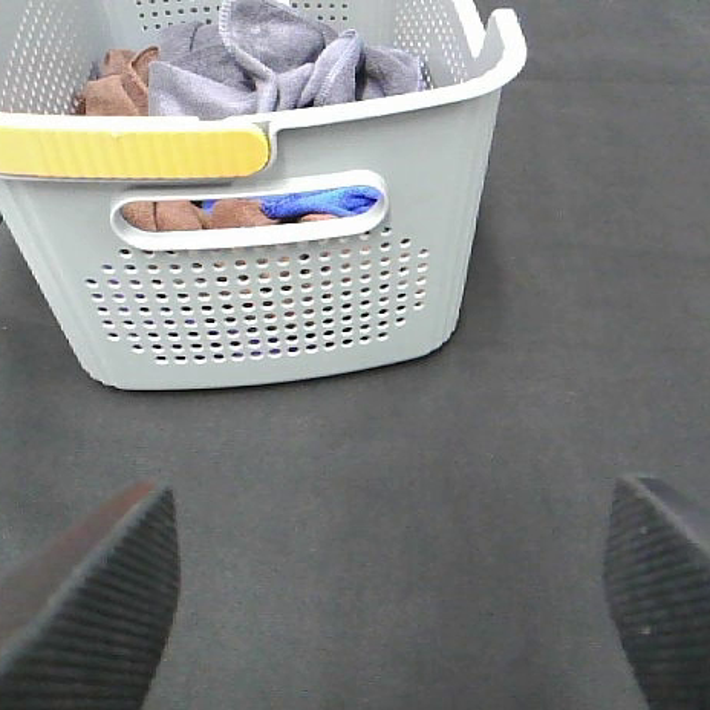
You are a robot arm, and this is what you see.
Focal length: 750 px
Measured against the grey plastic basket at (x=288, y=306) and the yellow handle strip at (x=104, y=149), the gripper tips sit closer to the yellow handle strip.
